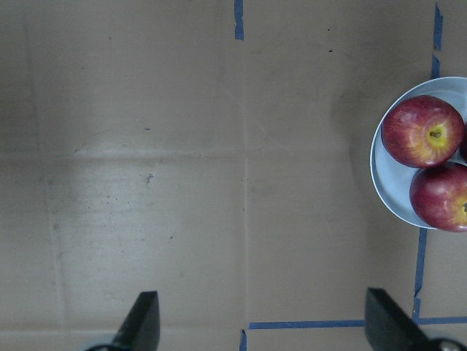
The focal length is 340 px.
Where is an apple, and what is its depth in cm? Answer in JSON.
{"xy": [422, 131], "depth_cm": 34.6}
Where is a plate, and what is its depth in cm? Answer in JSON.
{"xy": [391, 177], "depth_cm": 41.5}
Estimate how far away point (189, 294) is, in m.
0.45
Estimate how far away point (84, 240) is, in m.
0.43
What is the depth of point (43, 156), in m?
0.41
